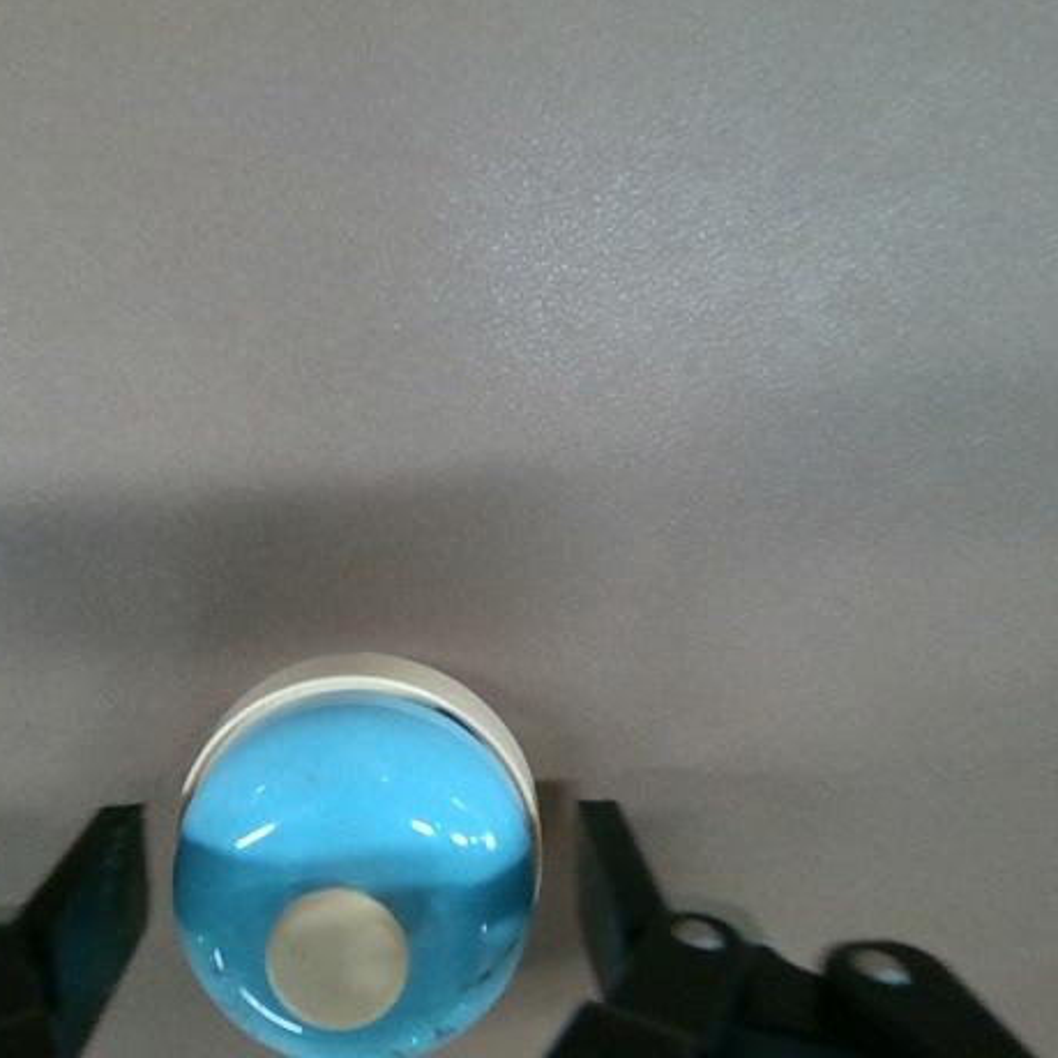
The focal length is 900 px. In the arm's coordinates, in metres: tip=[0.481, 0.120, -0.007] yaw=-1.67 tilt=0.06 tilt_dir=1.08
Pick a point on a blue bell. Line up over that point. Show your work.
Blue bell: pixel (358, 863)
Going straight down, the gripper lands at: (359, 833)
Offset right in the picture ~ 0.004 m
Offset up in the picture ~ 0.016 m, after correcting for the viewing angle (in raw pixels, the point is below the landing spot)
Picture right, in the arm's axes = (cos(yaw), sin(yaw)) = (cos(-1.67), sin(-1.67)) = (-0.099, -0.995)
Picture up, in the arm's axes = (-sin(yaw), cos(yaw)) = (0.995, -0.099)
Move = offset right * picture right + offset up * picture up = 0.004 * (-0.099, -0.995) + 0.016 * (0.995, -0.099) = (0.016, -0.006) m
Target = tip + move = (0.481, 0.120) + (0.016, -0.006) = (0.497, 0.114) m
Length of the move = sqrt(0.016**2 + (-0.006)**2) = 0.017 m
Already lined up (within 0.02 m)? 0.017 < 0.02, so yes
